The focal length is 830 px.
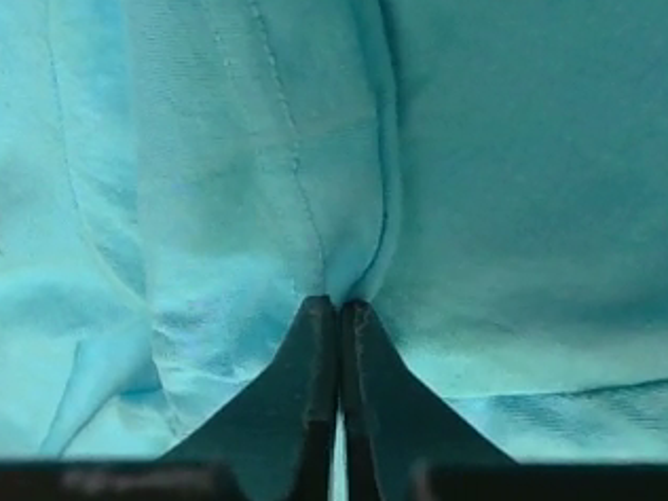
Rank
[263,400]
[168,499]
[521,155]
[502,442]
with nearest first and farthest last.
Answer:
[168,499], [263,400], [521,155], [502,442]

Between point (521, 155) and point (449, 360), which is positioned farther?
point (449, 360)

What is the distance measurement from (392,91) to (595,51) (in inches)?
1.17

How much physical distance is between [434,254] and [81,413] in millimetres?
220

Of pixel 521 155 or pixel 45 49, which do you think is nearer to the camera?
pixel 521 155

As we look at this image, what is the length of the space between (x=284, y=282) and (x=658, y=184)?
6.6cm

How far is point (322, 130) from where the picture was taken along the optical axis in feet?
0.41

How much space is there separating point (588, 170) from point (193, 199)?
0.07 meters

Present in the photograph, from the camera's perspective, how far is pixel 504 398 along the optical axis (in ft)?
0.50

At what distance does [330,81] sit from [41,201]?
10.2 cm

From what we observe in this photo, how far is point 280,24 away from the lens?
0.12m

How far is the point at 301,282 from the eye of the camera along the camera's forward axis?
0.15 meters

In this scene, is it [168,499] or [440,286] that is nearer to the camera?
[168,499]

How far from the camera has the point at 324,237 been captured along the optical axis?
0.14 metres

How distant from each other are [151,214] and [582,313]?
0.08 meters

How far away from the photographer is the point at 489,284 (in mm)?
133

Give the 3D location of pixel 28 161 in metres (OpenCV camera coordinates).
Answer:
(-0.069, -0.020, 0.188)

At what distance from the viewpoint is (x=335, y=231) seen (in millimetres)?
136

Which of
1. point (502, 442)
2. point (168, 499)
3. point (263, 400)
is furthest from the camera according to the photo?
point (502, 442)

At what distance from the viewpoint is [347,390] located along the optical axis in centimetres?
10.4

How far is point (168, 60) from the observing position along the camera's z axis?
125mm

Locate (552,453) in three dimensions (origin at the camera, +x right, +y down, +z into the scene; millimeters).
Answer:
(41, 38, 155)

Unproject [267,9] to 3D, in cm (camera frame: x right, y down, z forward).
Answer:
(-0.9, -3.4, 11.5)
